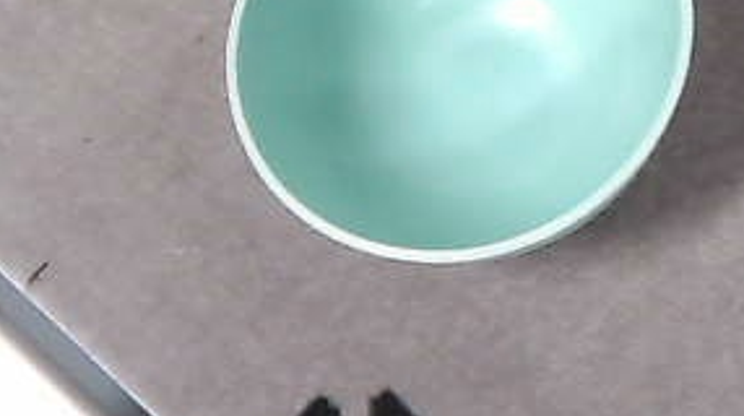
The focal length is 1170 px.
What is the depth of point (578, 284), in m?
0.326
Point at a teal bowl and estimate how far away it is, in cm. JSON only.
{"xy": [459, 58], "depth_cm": 35.4}
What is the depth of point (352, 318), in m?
0.342
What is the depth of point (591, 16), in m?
0.336
